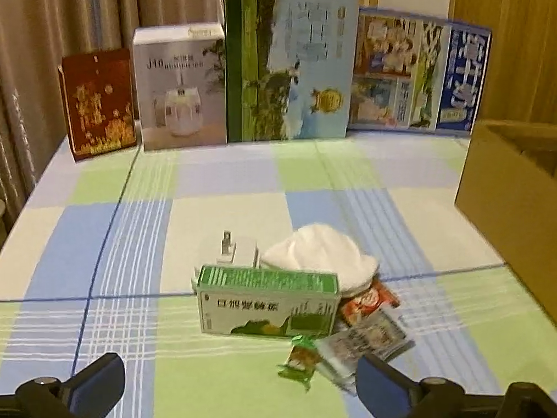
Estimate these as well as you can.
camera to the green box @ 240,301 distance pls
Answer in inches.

The depth is 12.9 in.

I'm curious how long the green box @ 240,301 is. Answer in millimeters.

I make the green box @ 240,301 about 112 mm.

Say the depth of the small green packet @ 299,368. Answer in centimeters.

Somewhere near 31.0 cm.

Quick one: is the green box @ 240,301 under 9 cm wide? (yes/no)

yes

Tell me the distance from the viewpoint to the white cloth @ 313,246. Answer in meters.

Approximately 0.379 m.

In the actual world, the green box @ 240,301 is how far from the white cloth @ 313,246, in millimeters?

That's roughly 96 mm.

